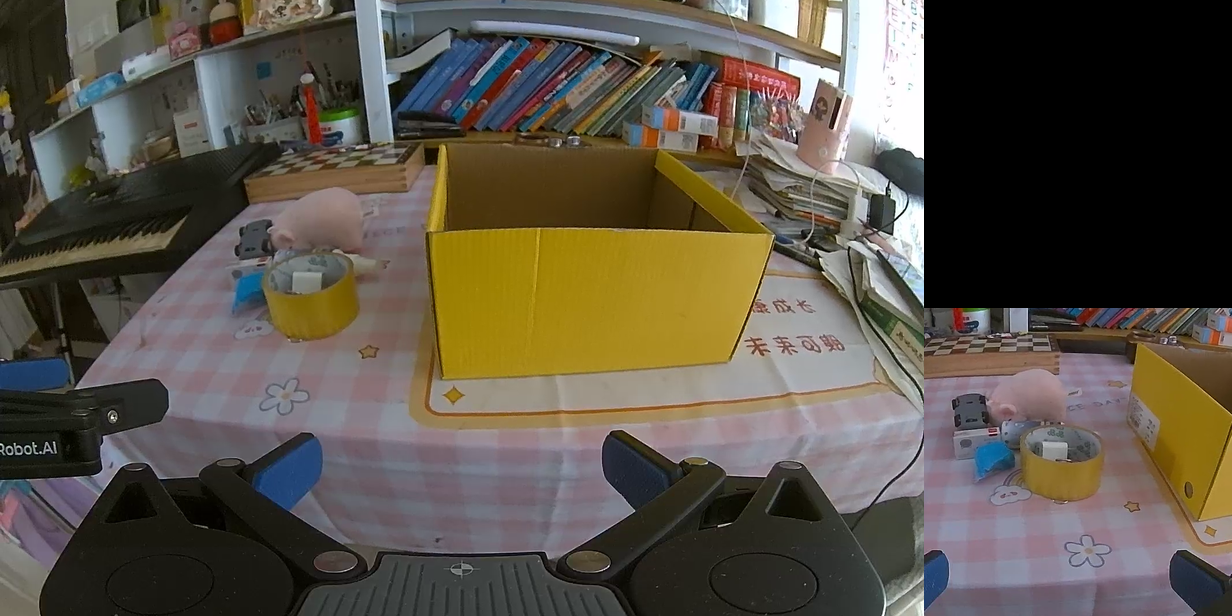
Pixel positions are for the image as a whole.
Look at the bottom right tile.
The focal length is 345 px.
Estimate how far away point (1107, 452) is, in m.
0.422
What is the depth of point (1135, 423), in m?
0.459
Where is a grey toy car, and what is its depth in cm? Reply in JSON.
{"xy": [969, 411], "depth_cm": 41.1}
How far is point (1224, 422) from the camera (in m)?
0.268
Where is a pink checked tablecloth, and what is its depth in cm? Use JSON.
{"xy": [932, 516], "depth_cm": 32.0}
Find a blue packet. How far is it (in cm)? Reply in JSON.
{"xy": [991, 461], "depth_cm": 36.1}
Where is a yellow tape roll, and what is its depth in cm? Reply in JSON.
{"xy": [1061, 479], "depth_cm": 33.5}
